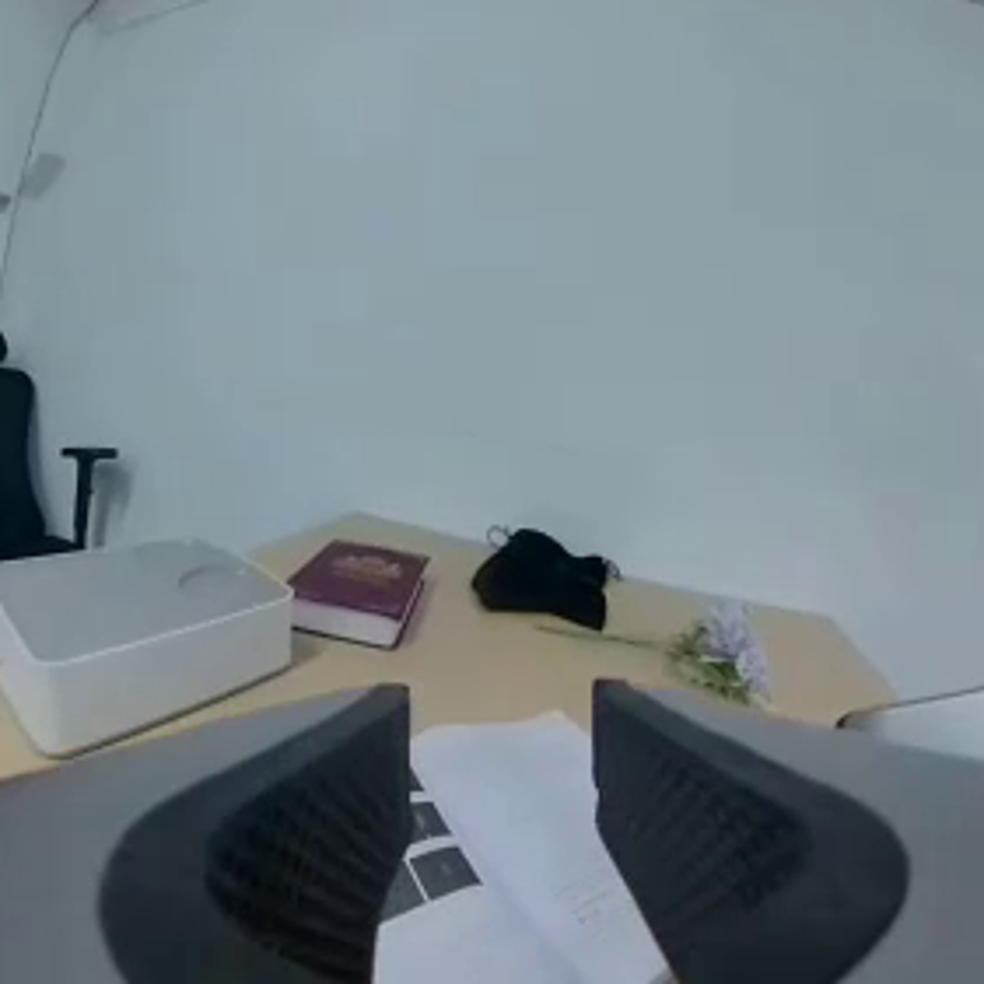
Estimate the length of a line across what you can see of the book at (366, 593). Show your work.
Actual span ≈ 15.9 cm
Edges: (292, 578), (416, 604)
Span in pixels = √((416 − 292)² + (604 − 578)²) = 127 px
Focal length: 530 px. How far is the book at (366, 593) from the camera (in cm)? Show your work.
Distance from the camera = focal length × actual span / span in pixels = 530 × 15.9 / 127 = 66.4 cm
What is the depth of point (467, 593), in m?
0.793
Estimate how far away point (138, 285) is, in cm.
129.1
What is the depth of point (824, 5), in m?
0.828
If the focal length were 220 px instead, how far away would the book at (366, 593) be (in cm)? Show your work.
Distance from the camera = focal length × actual span / span in pixels = 220 × 15.9 / 127 = 27.5 cm
